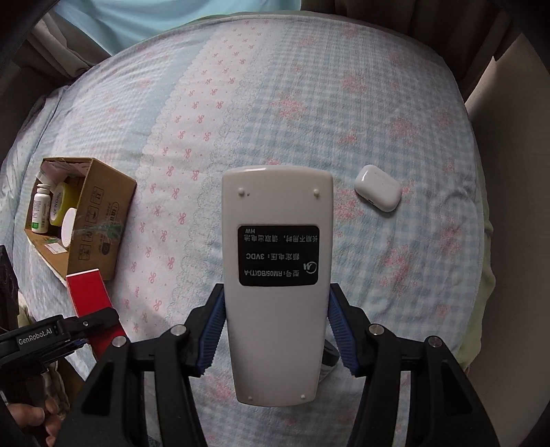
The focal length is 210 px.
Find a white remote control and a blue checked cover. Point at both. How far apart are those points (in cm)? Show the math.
White remote control: pixel (277, 275), depth ≈ 9.6 cm
Blue checked cover: pixel (343, 102), depth ≈ 24.3 cm
Offset across the image ≈ 22.7 cm
Depth offset = 24.3 − 9.6 = 14.7 cm
Distance = √(offset across the image² + depth offset²) = √(22.7² + 14.7²) = 27.0 cm
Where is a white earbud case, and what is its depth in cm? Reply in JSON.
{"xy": [378, 187], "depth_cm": 20.8}
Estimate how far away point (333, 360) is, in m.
0.164
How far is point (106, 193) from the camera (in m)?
0.212
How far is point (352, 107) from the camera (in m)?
0.240
